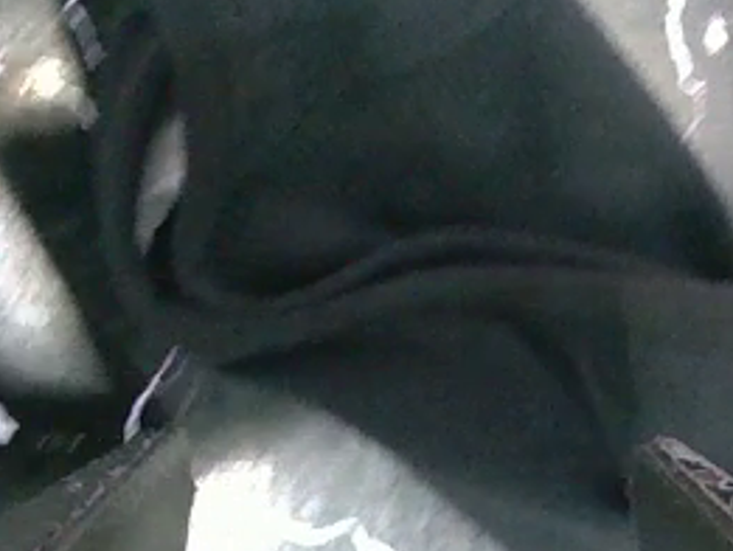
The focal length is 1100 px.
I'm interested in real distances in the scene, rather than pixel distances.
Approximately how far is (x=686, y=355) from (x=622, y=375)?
1.3 centimetres

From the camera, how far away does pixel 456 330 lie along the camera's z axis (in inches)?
6.47

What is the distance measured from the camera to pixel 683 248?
0.601 feet

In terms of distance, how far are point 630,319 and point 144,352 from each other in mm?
76

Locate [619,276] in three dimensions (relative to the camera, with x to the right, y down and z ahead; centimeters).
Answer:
(4.0, 0.0, 17.2)

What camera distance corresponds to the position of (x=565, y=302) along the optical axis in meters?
0.17

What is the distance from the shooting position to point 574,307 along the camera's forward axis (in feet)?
0.56

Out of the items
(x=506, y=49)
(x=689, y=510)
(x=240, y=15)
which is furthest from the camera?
(x=506, y=49)

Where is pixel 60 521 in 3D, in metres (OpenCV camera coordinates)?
(-0.029, 0.024, 0.106)

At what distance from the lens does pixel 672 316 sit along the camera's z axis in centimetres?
17.8

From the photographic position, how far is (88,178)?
14.1 cm

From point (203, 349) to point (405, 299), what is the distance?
29mm

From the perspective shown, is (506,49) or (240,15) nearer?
(240,15)

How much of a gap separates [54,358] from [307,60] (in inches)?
2.01

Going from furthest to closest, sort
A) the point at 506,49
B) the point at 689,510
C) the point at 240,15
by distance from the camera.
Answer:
the point at 506,49 > the point at 240,15 > the point at 689,510

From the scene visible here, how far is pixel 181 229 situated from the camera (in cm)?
14.5

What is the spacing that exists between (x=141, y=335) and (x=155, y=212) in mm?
17

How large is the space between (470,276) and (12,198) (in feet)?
0.21

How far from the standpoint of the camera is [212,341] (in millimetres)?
150

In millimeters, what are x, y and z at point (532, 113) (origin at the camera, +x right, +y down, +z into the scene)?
(25, -24, 165)

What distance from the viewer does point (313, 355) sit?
0.16 meters

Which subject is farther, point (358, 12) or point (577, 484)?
point (577, 484)
